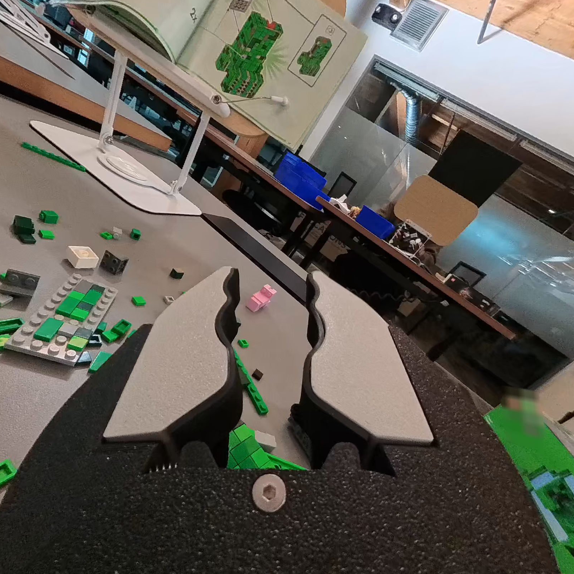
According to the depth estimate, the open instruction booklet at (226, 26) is 37.9 centimetres from the camera.
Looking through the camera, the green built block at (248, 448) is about 15.6 centimetres away.
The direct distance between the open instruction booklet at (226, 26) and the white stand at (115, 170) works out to 24.4 centimetres.
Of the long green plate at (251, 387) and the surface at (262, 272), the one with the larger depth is the surface at (262, 272).
